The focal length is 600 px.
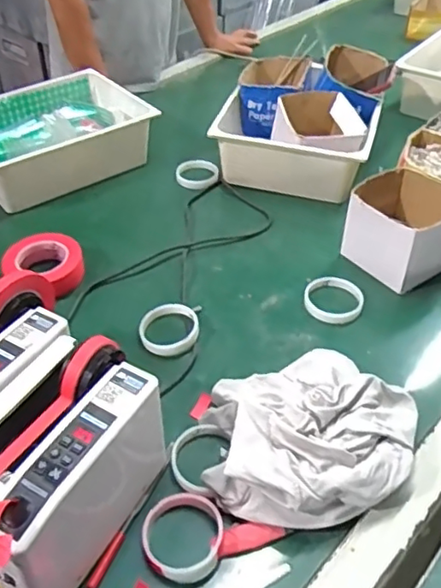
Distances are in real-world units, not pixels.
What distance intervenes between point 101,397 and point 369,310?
450mm

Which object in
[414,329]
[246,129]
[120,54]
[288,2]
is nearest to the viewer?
[414,329]

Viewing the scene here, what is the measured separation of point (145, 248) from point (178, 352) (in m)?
0.226

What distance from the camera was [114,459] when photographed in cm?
61.9

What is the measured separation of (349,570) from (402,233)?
17.89 inches

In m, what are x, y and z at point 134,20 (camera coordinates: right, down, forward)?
(-0.196, -0.623, 1.303)

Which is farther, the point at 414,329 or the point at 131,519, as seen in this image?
the point at 414,329

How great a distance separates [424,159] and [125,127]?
547mm

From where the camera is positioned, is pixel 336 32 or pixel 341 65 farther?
pixel 336 32

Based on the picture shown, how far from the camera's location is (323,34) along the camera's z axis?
2015 mm

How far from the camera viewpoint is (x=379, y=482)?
64.2cm

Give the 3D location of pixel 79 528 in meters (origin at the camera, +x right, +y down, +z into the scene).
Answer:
(-0.139, 0.227, 0.597)

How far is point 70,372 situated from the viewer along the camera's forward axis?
61.9 centimetres

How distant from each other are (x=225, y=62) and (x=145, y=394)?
128.6 cm

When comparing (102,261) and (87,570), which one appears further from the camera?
(102,261)

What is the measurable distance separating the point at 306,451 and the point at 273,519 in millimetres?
76

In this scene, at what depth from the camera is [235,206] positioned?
1.086 metres

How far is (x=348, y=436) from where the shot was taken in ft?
2.176

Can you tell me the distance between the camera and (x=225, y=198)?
3.620ft

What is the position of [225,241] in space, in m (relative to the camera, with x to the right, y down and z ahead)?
(0.007, -0.089, 1.007)

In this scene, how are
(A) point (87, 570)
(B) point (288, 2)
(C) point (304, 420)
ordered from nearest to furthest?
(A) point (87, 570)
(C) point (304, 420)
(B) point (288, 2)

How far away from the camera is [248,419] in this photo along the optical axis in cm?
68.6

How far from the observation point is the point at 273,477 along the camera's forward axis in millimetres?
628
